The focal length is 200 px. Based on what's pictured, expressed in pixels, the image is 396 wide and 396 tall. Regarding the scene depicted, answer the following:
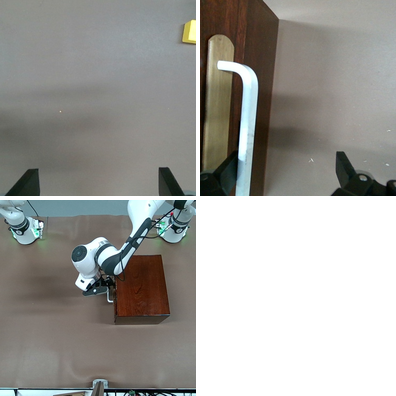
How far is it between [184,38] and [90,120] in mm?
344

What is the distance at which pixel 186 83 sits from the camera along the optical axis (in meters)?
0.56

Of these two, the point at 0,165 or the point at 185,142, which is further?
the point at 0,165

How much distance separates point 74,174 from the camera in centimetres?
63.7

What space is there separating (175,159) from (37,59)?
50.3cm

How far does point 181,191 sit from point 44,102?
1.741 feet

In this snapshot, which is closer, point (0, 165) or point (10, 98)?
point (10, 98)

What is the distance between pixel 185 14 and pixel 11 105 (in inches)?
21.84

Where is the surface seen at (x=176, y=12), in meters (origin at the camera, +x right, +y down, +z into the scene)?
(0.210, -0.229, 0.528)

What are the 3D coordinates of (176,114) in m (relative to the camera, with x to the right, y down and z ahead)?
(0.229, 0.048, 0.576)

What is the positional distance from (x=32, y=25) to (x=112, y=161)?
45.6 centimetres

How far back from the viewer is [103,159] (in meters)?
0.62

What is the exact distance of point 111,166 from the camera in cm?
62.2

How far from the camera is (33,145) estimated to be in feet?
2.07

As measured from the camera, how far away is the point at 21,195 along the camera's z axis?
123 millimetres

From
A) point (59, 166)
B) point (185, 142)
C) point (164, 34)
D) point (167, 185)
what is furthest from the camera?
point (59, 166)

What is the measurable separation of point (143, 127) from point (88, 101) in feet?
0.58

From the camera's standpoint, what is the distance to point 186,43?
1.769 ft

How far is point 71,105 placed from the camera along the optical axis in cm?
59.7

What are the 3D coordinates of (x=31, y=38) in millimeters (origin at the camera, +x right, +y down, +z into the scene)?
(-182, -163, 572)

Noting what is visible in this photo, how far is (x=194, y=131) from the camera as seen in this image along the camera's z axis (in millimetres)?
581

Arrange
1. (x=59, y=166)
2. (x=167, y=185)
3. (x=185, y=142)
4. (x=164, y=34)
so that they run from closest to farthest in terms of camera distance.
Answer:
(x=167, y=185), (x=164, y=34), (x=185, y=142), (x=59, y=166)

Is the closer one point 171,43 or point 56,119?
point 171,43
